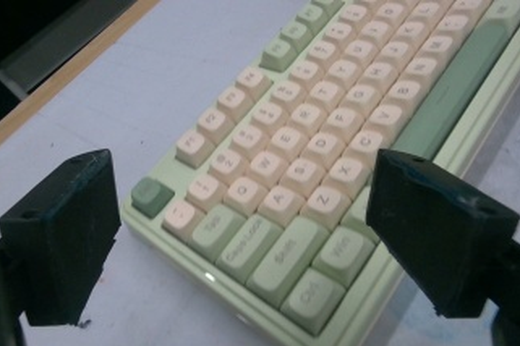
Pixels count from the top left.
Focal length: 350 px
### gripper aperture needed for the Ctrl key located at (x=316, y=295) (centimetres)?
My estimate is 1.7 cm.

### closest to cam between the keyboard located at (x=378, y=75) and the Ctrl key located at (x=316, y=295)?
Should be the Ctrl key.

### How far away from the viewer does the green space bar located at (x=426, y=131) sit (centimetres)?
Roughly 16.3 cm from the viewpoint.

